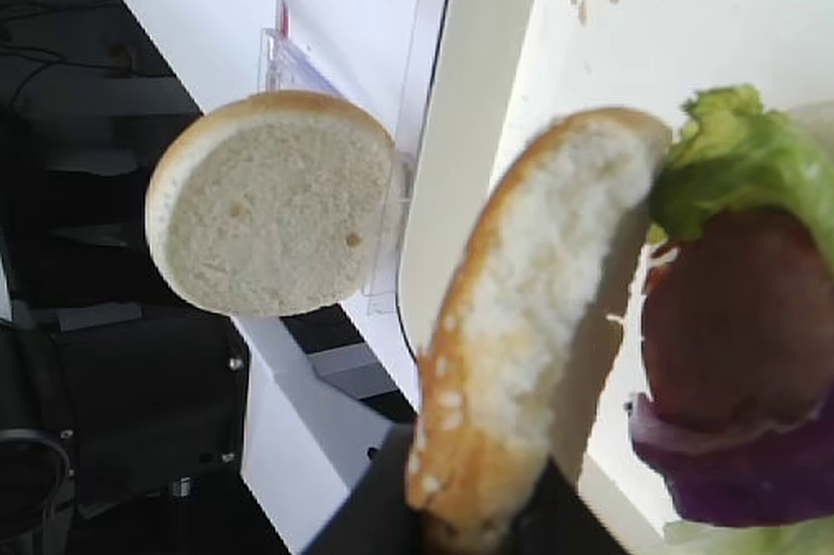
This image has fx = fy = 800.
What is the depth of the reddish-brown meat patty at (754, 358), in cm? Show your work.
Real size ≈ 4.2 cm
Edges: (688, 243), (792, 424)
Apparent size = √((792 - 688)² + (424 - 243)²) = 209 px
Distance from the camera = focal length × real size / apparent size = 800 × 4.2 / 209 = 16.1 cm
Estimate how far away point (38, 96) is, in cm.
159.4
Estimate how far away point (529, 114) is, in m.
0.247
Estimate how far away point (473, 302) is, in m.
0.090
